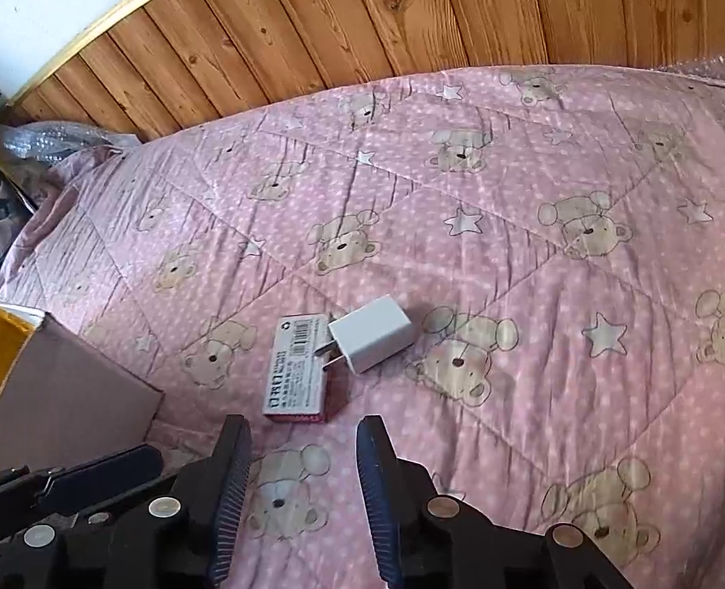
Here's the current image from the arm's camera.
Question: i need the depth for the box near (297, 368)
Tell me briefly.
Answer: Somewhere near 24.8 centimetres.

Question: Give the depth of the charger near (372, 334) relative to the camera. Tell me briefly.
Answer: 23.8 centimetres, roughly.

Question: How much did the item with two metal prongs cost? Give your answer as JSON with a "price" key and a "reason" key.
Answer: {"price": null, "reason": "can't tell the price from the photo"}

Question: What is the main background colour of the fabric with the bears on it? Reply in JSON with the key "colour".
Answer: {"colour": "pink"}

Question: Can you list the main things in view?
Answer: Patterned quilt, plug adapter, small printed box, cardboard box, wood panelling, bubble wrap, gripper fingers

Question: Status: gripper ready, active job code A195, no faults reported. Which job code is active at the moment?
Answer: A195

